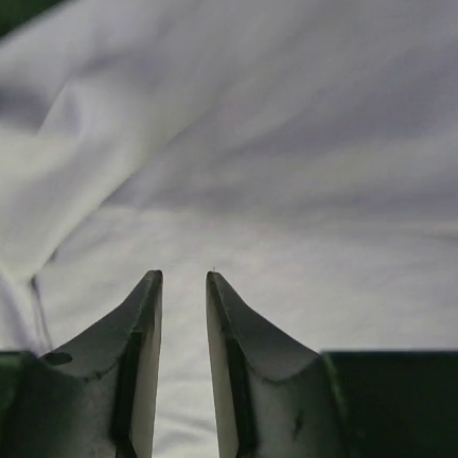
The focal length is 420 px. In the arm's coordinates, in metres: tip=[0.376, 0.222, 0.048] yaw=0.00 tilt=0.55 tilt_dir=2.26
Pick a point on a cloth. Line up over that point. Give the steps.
Cloth: at (302, 133)
Going straight down, the gripper lands at: (214, 237)
Error right in the picture ≈ 0.032 m
Error up in the picture ≈ 0.048 m
Picture right, in the arm's axes = (cos(yaw), sin(yaw)) = (cos(0.00), sin(0.00)) = (1.000, 0.000)
Picture up, in the arm's axes = (-sin(yaw), cos(yaw)) = (0.000, 1.000)
Move = error right × picture right + error up × picture up = 0.032 × (1.000, 0.000) + 0.048 × (0.000, 1.000) = (0.032, 0.048) m
Target = tip + move = (0.376, 0.222) + (0.032, 0.048) = (0.408, 0.270) m
Distance to move = √(0.032² + 0.048²) = 0.058 m
Lined up before the move (within 0.02 m)? 0.058 ≥ 0.02, so no
